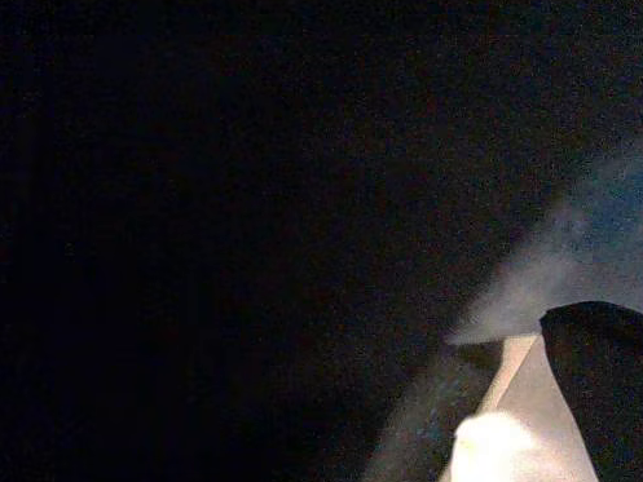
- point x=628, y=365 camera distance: 3.4 inches
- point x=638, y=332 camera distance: 3.1 inches
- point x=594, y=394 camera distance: 3.4 inches
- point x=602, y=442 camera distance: 3.3 inches
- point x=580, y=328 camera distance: 3.4 inches
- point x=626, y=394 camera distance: 3.2 inches
